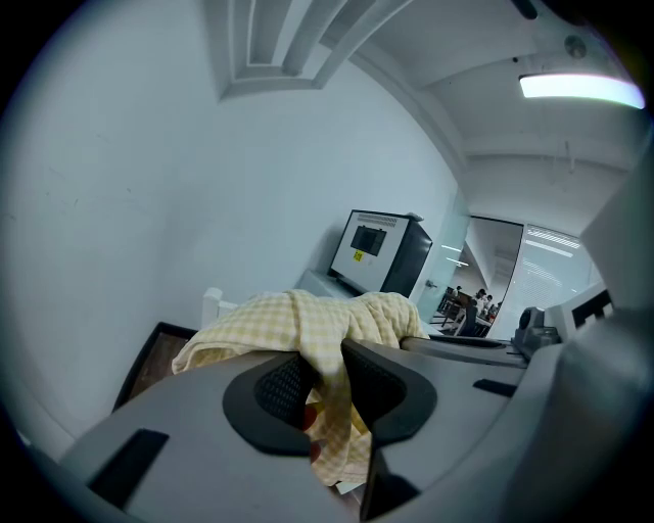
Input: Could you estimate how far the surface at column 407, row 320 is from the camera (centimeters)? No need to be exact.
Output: 14 centimeters
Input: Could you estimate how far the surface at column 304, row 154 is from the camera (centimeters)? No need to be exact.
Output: 85 centimeters
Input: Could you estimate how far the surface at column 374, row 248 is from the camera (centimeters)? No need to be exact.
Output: 77 centimeters
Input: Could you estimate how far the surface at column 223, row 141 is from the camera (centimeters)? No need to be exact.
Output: 64 centimeters
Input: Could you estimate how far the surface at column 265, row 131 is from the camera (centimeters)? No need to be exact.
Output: 72 centimeters
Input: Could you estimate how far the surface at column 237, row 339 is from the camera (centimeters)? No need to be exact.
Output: 7 centimeters
